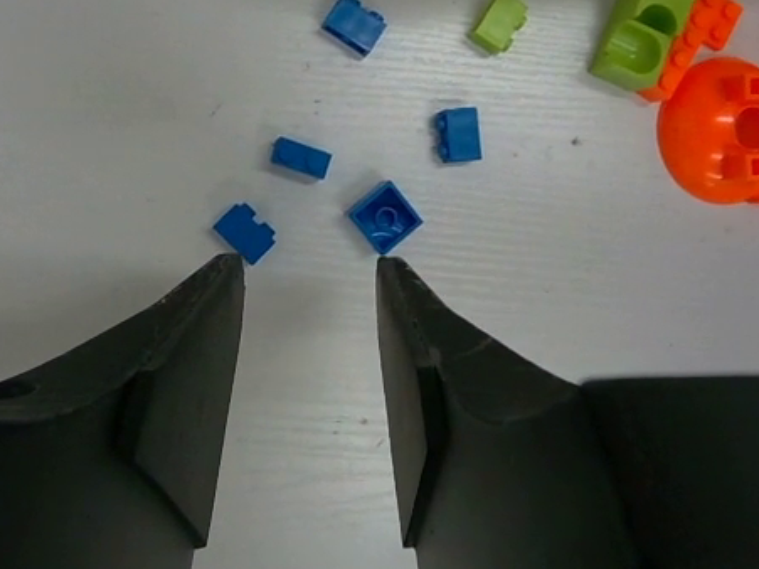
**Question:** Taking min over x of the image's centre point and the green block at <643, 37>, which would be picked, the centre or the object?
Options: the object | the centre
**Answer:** the centre

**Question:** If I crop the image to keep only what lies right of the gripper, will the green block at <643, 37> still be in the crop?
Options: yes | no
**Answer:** yes

